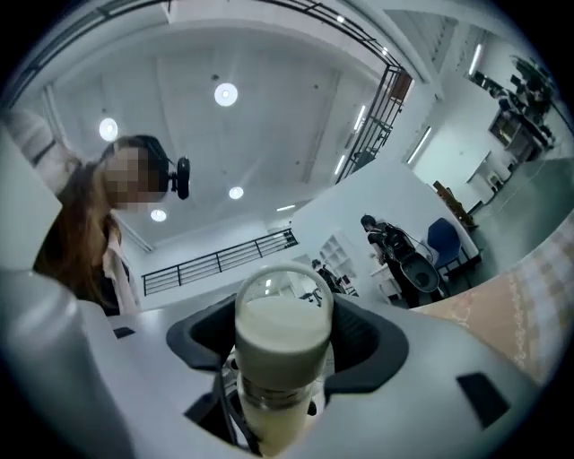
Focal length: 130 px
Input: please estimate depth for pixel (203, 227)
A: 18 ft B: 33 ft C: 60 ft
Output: A
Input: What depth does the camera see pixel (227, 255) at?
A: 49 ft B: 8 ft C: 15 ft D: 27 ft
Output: C
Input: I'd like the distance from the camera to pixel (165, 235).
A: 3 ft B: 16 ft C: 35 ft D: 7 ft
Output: B
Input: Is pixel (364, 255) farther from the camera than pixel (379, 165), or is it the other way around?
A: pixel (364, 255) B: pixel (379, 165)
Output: A
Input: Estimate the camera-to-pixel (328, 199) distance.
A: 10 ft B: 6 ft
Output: A
